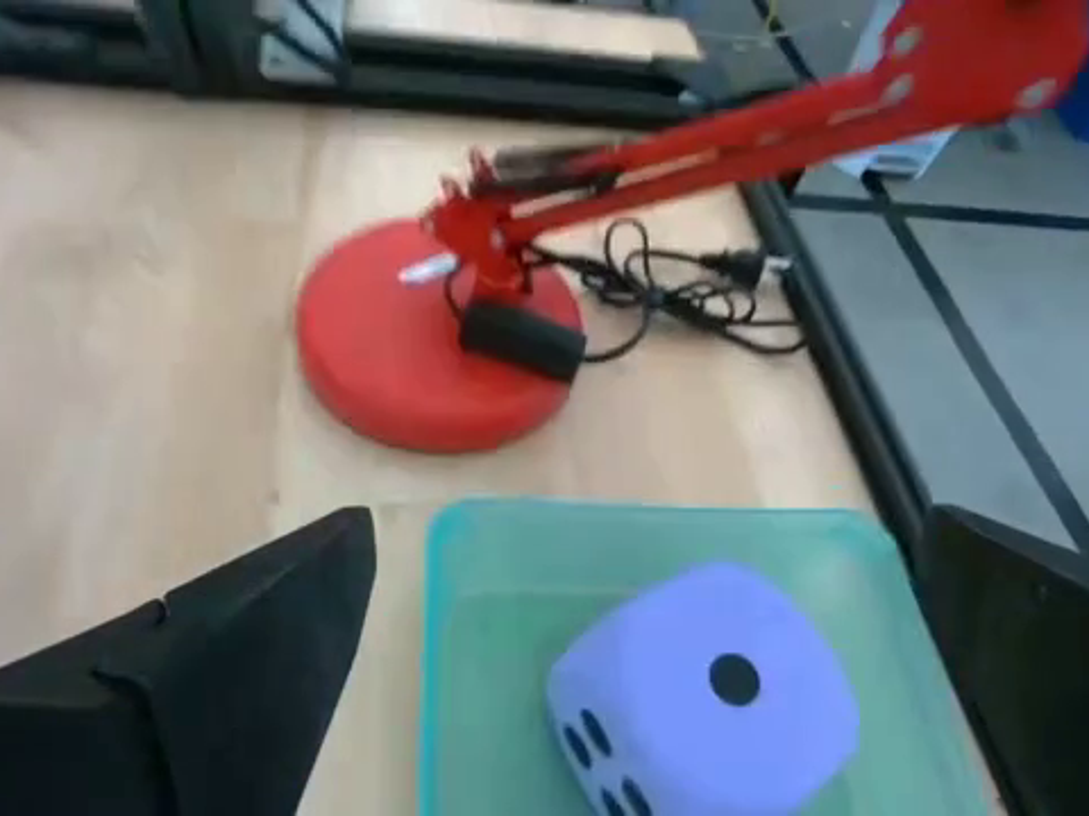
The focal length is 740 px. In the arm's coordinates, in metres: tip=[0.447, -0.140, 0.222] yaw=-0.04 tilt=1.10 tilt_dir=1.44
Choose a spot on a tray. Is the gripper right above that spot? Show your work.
Tray: at (495, 656)
Where the gripper would land: below the picture
Error right in the picture: about -0.006 m
Error up in the picture: about 0.068 m
Picture right, in the arm's axes = (cos(yaw), sin(yaw)) = (cos(-0.04), sin(-0.04)) = (0.999, -0.040)
Picture up, in the arm's axes = (-sin(yaw), cos(yaw)) = (0.040, 0.999)
Move = error right * picture right + error up * picture up = -0.006 * (0.999, -0.040) + 0.068 * (0.040, 0.999) = (-0.003, 0.068) m
New position = tip + move = (0.447, -0.140) + (-0.003, 0.068) = (0.444, -0.072) m
Length of the move = sqrt((-0.003)^2 + 0.068^2) = 0.068 m
Lined up (within 0.02 m)? 0.068 >= 0.02, so no
